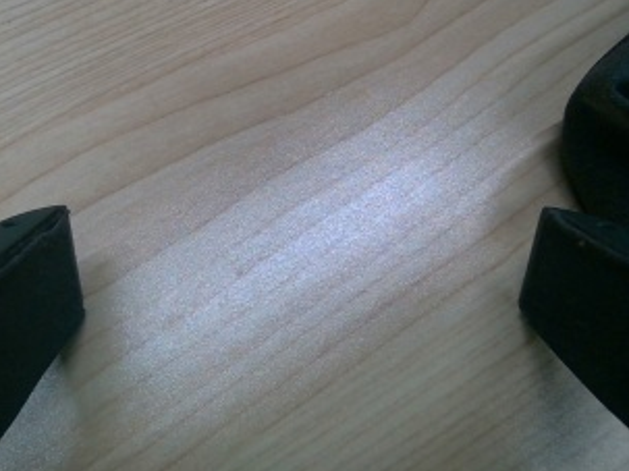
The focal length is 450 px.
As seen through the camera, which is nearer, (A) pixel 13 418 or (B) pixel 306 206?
(A) pixel 13 418

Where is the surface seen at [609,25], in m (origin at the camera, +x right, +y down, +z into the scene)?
(0.085, -0.061, 0.138)

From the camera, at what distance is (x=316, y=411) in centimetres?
9.3

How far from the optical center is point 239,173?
109mm

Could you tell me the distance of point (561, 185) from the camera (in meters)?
0.12

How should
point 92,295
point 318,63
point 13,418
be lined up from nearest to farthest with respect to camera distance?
1. point 13,418
2. point 92,295
3. point 318,63

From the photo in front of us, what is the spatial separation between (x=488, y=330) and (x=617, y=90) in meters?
0.05

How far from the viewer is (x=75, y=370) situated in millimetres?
90

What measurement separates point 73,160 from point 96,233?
21 mm

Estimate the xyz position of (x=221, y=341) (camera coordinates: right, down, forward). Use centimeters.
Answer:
(-2.0, 2.3, 9.5)

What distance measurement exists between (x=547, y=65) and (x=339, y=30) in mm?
59

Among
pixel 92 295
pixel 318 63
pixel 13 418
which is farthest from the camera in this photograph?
pixel 318 63

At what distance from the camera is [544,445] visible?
0.10 meters

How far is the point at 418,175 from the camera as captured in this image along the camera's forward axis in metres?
0.11

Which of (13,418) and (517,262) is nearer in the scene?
(13,418)

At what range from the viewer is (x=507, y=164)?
0.386 ft

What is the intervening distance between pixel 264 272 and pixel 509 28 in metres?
0.10

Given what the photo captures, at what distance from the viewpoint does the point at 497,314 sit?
0.10m

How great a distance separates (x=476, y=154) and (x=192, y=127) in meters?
0.07

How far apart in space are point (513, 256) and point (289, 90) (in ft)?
0.23

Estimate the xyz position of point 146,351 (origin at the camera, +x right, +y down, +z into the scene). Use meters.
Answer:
(-0.036, 0.025, 0.093)

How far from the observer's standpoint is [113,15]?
12.3cm
